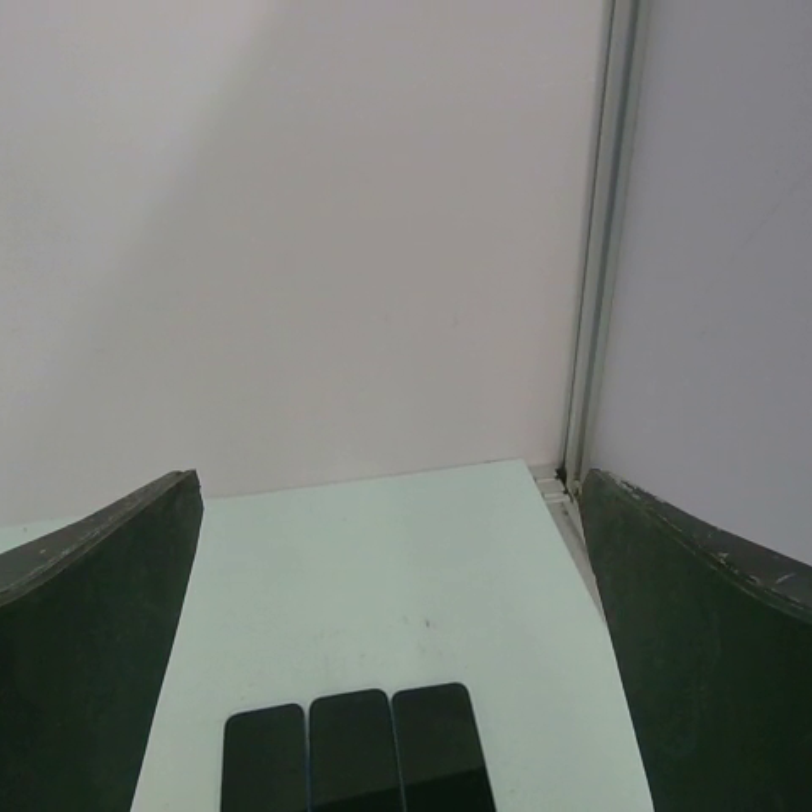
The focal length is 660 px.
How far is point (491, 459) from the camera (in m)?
0.838
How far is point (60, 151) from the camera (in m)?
0.585
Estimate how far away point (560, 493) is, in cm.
81.2
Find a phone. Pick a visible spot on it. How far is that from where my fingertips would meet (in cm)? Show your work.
Where the fingertips would meet: at (387, 485), depth ≈ 14.9 cm
Phone: at (444, 770), depth ≈ 52.9 cm
Ahead = object depth - fingertip depth = 52.9 - 14.9 = 38.0 cm
Right of the fingertips ≈ 4.2 cm
Down from the fingertips ≈ 27.3 cm
Distance = √(ahead² + right² + down²) = √(38.0² + 4.2² + 27.3²) = 47.0 cm
